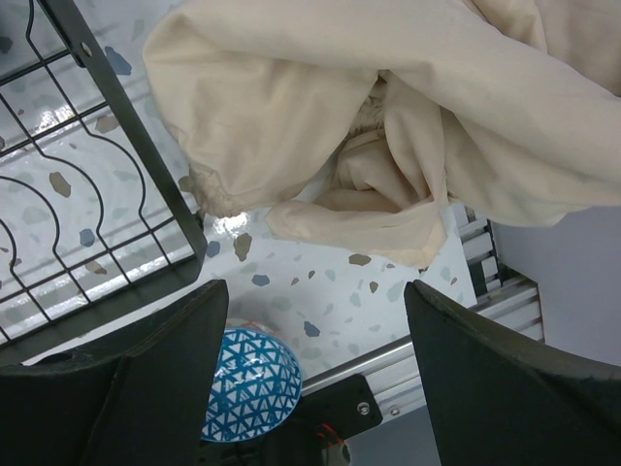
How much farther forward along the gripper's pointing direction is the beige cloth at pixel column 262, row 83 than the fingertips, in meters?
0.138
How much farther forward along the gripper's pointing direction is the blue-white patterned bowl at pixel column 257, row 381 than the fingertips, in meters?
0.047
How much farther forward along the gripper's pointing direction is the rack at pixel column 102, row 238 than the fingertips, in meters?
0.117
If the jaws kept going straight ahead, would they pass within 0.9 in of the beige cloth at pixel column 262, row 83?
No
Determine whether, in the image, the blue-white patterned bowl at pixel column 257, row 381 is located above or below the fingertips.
Below
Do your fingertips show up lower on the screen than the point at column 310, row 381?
No
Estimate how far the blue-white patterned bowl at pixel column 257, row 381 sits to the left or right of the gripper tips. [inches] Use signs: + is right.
-2.2
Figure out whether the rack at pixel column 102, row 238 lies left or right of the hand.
left
